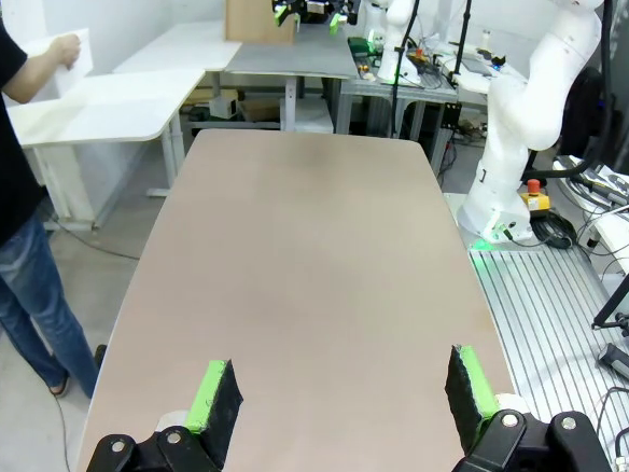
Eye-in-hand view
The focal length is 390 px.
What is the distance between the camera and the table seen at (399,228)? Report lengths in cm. Approximately 74.9 cm
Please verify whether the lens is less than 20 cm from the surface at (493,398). Yes
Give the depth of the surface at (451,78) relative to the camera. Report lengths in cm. Approximately 195.6 cm
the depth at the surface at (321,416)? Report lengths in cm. Approximately 46.0 cm
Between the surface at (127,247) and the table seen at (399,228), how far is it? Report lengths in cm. Approximately 170.4 cm
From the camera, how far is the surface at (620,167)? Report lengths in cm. Approximately 254.4 cm
